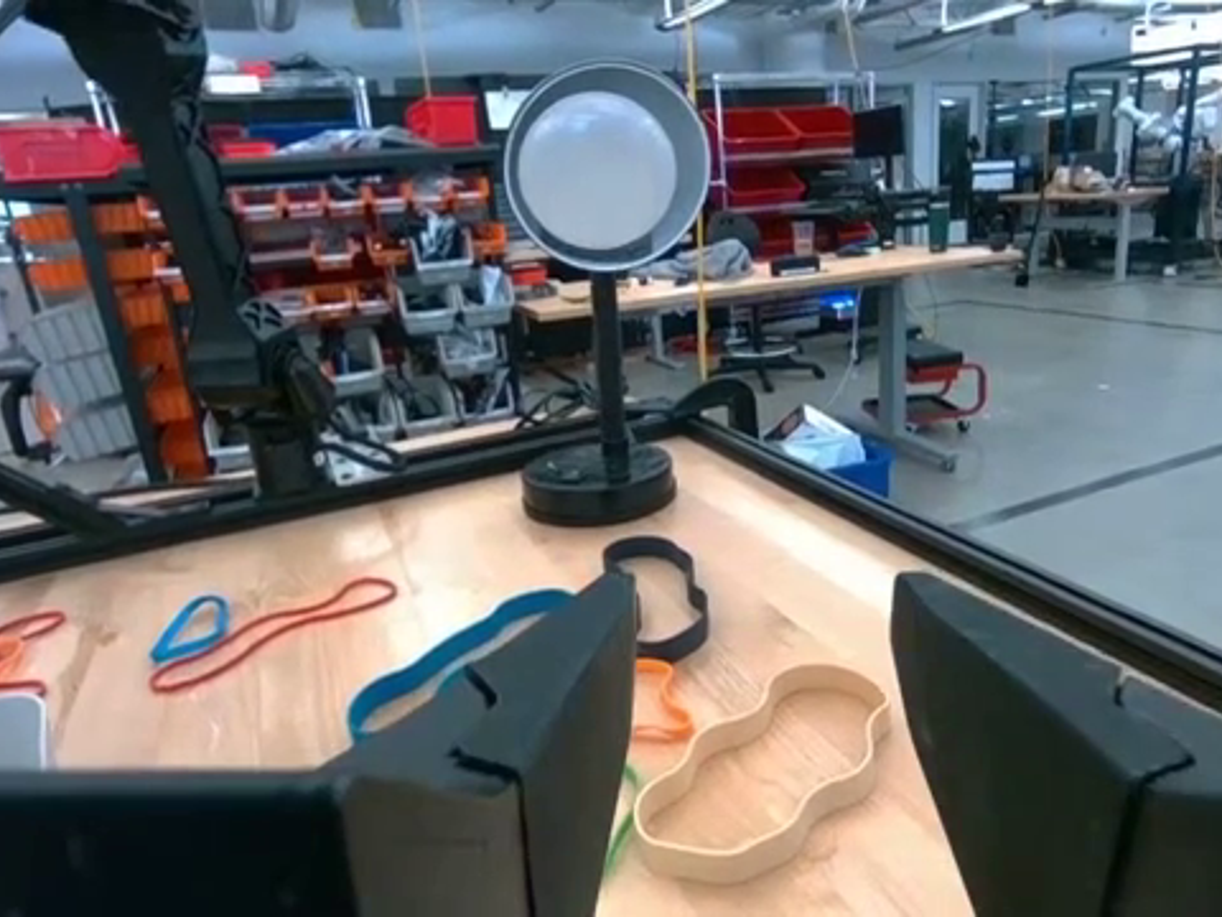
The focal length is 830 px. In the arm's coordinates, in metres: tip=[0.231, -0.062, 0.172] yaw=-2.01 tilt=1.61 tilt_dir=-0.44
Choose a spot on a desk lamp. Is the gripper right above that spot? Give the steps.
Desk lamp: pixel (607, 164)
Where the gripper would land: below the image
Gap right in the image ≈ -0.048 m
Gap up in the image ≈ 0.423 m
Image right, in the arm's axes = (cos(yaw), sin(yaw)) = (cos(-2.01), sin(-2.01)) = (-0.425, -0.905)
Image up, in the arm's axes = (-sin(yaw), cos(yaw)) = (0.905, -0.425)
Move = gap right * image right + gap up * image up = -0.048 * (-0.425, -0.905) + 0.423 * (0.905, -0.425) = (0.403, -0.136) m
Target = tip + move = (0.231, -0.062) + (0.403, -0.136) = (0.634, -0.198) m
Distance to move = sqrt(0.403^2 + (-0.136)^2) = 0.425 m
Lined up (within 0.02 m)? 0.425 >= 0.02, so no
